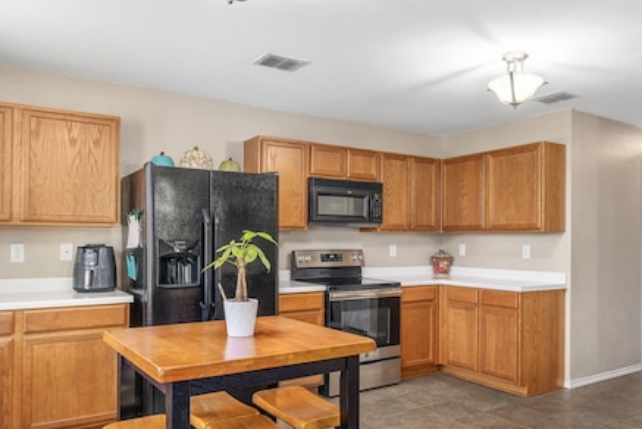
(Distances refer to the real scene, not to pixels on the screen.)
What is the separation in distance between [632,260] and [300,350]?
4289mm

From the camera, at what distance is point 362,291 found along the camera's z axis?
14.2 feet

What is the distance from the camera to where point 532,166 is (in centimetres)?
436

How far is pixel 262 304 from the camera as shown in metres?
3.66

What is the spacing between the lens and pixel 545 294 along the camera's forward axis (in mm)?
4217

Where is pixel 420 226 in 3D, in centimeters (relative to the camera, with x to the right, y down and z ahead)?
(100, 13, 519)

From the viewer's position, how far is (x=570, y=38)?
2.98m

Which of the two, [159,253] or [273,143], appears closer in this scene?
[159,253]

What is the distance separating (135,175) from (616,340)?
433cm

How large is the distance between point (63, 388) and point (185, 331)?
161 centimetres

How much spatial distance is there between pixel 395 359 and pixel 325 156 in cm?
188

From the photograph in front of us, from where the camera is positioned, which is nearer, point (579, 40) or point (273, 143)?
point (579, 40)

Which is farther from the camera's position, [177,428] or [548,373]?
[548,373]

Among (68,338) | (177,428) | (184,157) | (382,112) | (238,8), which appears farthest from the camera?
(382,112)

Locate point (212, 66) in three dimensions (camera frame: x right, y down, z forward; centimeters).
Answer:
(-72, -97, 360)

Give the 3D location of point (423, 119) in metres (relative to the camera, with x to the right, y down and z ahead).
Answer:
(0.98, -0.89, 4.97)

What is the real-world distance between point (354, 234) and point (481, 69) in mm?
2071

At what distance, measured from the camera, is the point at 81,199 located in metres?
3.54

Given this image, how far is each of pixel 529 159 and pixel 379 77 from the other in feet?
5.20

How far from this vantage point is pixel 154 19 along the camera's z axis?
2.89 metres

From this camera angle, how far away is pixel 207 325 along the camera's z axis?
2214mm

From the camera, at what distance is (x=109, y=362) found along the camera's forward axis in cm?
332

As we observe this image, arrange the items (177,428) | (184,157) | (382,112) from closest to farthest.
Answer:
(177,428), (184,157), (382,112)
